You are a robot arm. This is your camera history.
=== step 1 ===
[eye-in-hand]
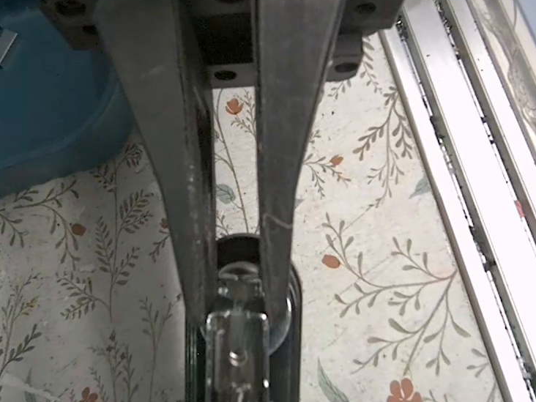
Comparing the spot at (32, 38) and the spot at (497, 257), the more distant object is the spot at (32, 38).
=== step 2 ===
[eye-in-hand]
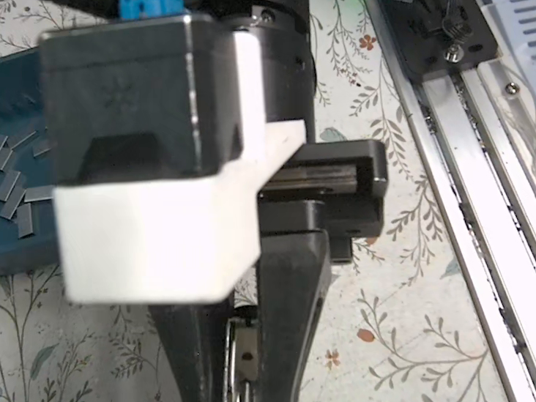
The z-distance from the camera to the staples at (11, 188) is 40.7 cm.
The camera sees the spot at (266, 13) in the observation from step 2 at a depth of 17.7 cm.
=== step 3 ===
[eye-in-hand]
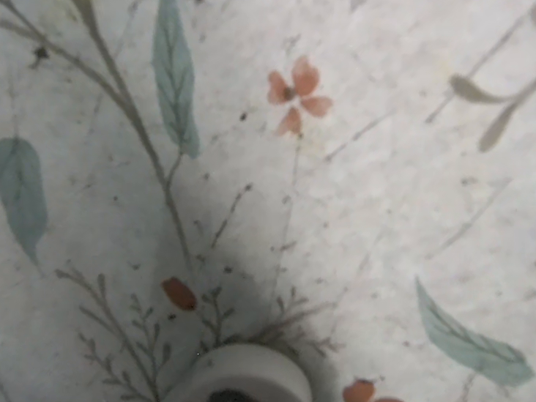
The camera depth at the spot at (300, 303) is 9.9 cm.
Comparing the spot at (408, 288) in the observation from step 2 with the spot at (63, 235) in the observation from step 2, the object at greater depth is the spot at (408, 288) in the observation from step 2.
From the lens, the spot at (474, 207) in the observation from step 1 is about 31.1 cm away.
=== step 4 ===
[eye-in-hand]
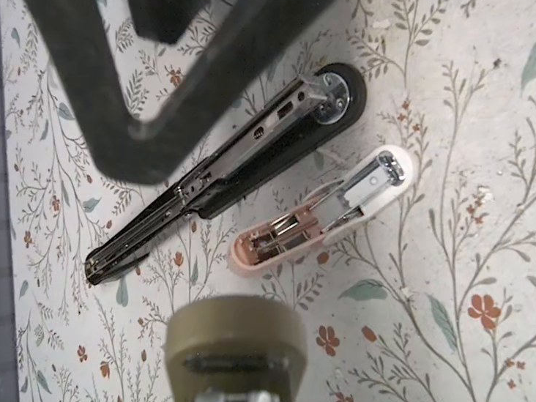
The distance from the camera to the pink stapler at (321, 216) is 28.8 cm.
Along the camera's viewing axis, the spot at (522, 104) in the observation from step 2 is 37.9 cm out.
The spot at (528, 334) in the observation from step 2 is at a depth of 32.0 cm.
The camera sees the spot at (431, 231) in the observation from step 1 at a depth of 30.8 cm.
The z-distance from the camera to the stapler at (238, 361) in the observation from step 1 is 10.0 cm.
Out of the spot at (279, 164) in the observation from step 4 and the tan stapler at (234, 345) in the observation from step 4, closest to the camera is the tan stapler at (234, 345) in the observation from step 4.
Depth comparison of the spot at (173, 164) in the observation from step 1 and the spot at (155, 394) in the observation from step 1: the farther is the spot at (155, 394) in the observation from step 1.
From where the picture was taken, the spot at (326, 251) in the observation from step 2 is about 15.4 cm away.
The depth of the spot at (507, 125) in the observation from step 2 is 37.2 cm.
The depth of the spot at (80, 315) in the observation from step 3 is 10.5 cm.
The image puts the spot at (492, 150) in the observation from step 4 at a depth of 25.1 cm.
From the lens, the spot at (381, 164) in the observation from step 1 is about 32.0 cm away.
